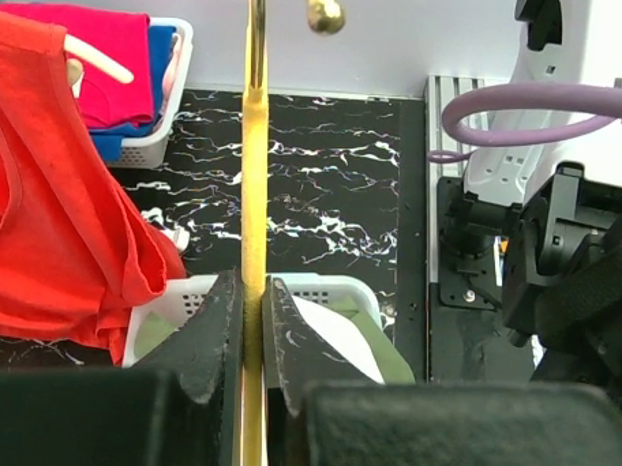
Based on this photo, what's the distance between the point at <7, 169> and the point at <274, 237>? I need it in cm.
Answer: ~39.0 centimetres
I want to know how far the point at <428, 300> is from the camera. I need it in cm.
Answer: ~68.9 centimetres
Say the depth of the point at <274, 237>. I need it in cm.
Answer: ~73.5 centimetres
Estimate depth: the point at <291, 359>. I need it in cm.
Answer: ~8.9 centimetres
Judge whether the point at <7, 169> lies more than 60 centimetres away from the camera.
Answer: no
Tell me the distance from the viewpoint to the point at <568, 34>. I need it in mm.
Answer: ~334 millimetres
